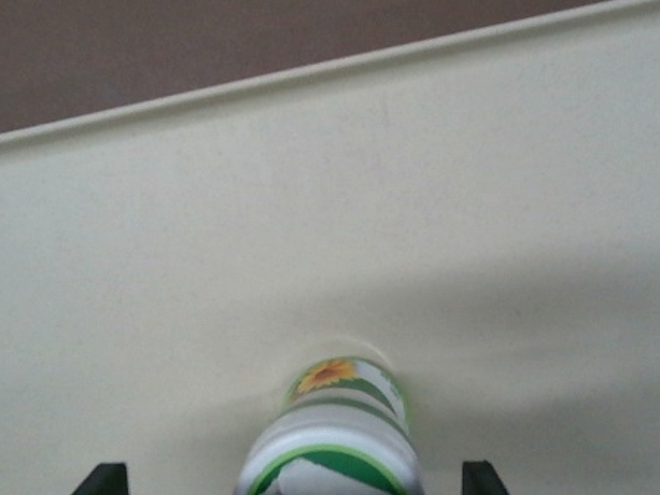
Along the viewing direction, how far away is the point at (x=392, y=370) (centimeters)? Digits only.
23.0
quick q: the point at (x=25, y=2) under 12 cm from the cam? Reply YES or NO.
NO
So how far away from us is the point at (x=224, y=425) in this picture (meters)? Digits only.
0.236
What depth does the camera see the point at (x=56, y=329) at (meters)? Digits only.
0.240
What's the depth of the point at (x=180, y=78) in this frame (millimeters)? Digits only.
232
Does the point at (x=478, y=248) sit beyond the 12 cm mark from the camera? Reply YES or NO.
YES
